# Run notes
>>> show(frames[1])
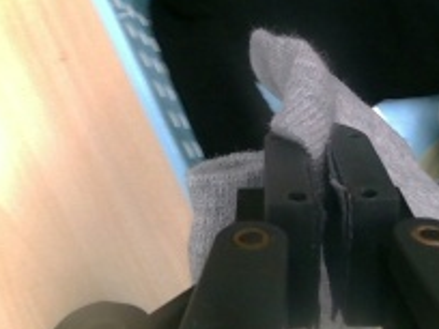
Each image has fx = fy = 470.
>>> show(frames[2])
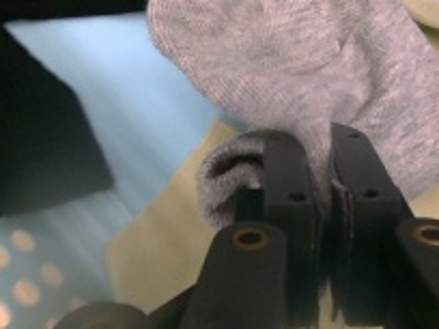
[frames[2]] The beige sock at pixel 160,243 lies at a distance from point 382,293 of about 115 mm.
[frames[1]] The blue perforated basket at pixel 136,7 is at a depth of 232 mm.
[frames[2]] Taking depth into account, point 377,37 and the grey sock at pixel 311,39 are 17 mm apart.
